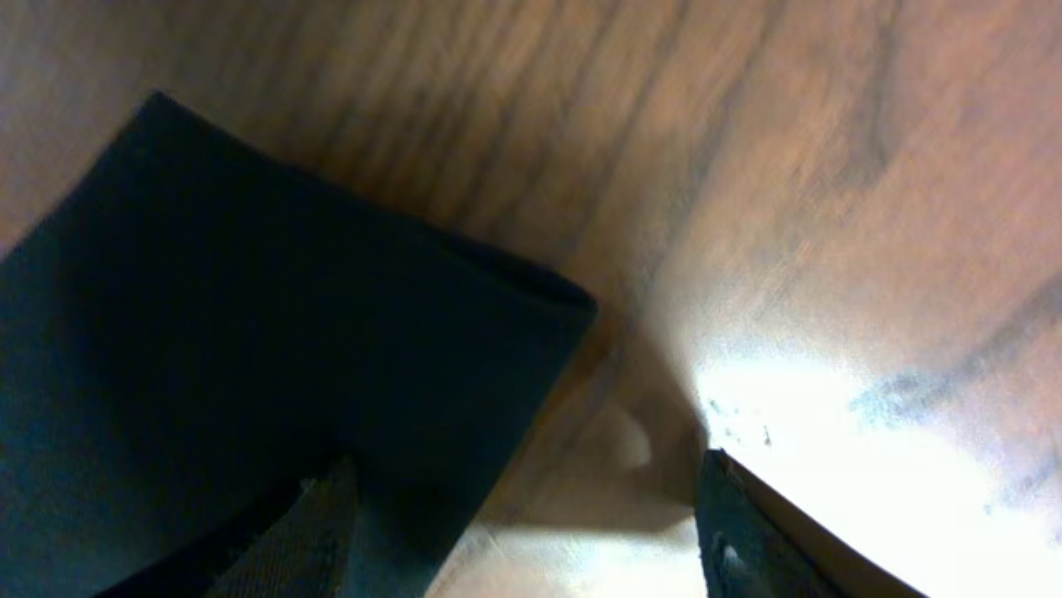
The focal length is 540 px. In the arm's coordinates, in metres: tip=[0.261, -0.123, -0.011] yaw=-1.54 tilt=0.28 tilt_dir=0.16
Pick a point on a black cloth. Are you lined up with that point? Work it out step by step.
Black cloth: pixel (256, 329)
Going straight down, the gripper lands at: (525, 484)
Error right in the picture ~ -0.047 m
Error up in the picture ~ 0.028 m
Picture right, in the arm's axes = (cos(yaw), sin(yaw)) = (cos(-1.54), sin(-1.54)) = (0.031, -1.000)
Picture up, in the arm's axes = (-sin(yaw), cos(yaw)) = (1.000, 0.031)
Move = error right * picture right + error up * picture up = -0.047 * (0.031, -1.000) + 0.028 * (1.000, 0.031) = (0.027, 0.048) m
Target = tip + move = (0.261, -0.123) + (0.027, 0.048) = (0.288, -0.075) m
Distance to move = sqrt(0.027**2 + 0.048**2) = 0.055 m
Lined up (within 0.02 m)? 0.055 >= 0.02, so no
